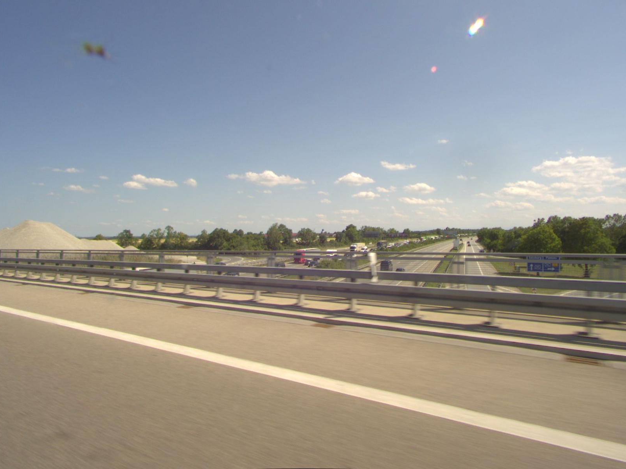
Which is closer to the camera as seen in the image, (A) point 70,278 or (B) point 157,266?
(B) point 157,266

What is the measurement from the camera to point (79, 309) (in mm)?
8907

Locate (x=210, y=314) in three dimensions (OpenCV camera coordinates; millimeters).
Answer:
(-2260, 1681, 8344)

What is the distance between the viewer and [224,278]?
31.5 ft

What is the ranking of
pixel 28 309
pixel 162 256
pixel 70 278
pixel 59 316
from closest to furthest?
pixel 59 316, pixel 28 309, pixel 162 256, pixel 70 278

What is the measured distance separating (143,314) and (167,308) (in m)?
0.82

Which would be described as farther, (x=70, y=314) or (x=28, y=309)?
(x=28, y=309)

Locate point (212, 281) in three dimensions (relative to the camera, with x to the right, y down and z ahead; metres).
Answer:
(-2.65, 1.20, 9.99)

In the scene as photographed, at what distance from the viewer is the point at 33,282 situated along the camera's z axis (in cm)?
1470

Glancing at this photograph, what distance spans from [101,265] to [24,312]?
7220mm

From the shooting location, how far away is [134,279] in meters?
11.9

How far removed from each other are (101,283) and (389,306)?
10.6 metres

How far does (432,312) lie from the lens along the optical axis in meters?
7.61

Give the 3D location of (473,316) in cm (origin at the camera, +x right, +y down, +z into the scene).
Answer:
(301, 149, 727)

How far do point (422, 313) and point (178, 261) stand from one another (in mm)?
8345

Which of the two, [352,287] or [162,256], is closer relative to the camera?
[352,287]

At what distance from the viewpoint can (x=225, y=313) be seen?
8.43 meters

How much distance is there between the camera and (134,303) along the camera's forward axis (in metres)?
9.89

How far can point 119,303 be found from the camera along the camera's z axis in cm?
971

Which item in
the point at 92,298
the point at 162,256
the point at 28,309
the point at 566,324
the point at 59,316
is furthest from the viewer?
the point at 162,256

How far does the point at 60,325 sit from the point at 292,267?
521cm

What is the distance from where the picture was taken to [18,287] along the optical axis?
1355 cm

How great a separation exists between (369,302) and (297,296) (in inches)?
79.2
